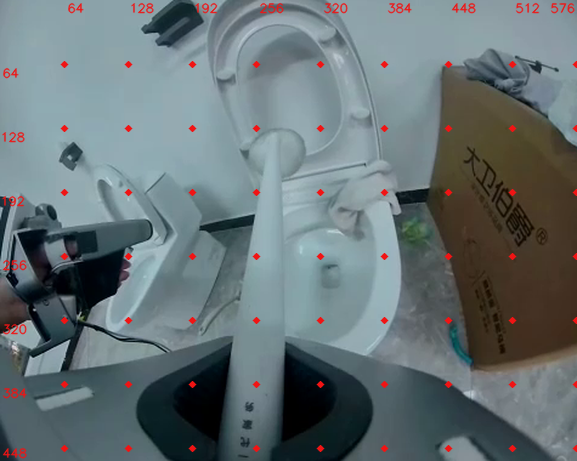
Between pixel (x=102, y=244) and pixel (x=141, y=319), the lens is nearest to pixel (x=102, y=244).
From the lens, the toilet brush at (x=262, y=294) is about 96 millimetres away.
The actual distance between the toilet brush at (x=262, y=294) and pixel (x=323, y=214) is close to 479 millimetres.
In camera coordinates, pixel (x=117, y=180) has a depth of 539 millimetres.
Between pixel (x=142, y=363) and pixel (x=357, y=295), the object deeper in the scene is pixel (x=357, y=295).
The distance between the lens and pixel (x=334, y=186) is 518 millimetres.
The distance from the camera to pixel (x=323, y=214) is 553 millimetres.
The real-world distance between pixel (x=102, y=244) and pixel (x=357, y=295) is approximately 579 millimetres.
